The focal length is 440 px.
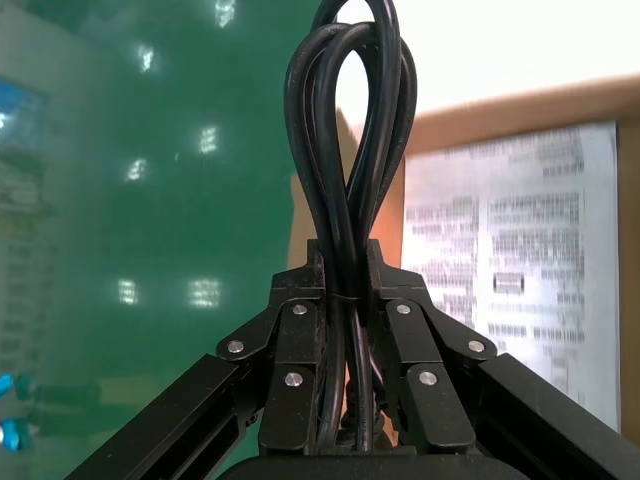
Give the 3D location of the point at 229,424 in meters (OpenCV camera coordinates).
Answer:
(-0.021, 0.043, 0.100)

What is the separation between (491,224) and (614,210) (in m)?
0.073

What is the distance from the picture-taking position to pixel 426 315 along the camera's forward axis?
0.121 meters

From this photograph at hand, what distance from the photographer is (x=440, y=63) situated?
350 millimetres

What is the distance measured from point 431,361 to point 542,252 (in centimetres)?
22.3

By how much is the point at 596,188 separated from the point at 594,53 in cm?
8.9

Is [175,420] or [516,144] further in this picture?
[516,144]

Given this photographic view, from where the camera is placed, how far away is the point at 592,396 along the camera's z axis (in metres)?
0.256

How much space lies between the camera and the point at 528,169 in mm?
298

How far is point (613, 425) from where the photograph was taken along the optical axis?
24.8cm

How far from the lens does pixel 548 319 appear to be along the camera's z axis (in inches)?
10.93

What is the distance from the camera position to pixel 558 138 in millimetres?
288

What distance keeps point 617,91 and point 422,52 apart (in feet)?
0.511

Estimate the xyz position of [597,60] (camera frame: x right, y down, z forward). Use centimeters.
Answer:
(17.9, -11.6, 28.0)

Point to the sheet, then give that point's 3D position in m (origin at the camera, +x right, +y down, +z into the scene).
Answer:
(534,251), at (0.143, 0.008, 0.288)

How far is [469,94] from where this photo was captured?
33.1cm

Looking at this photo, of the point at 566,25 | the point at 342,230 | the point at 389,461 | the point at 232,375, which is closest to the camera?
the point at 389,461

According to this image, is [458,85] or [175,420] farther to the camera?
[458,85]
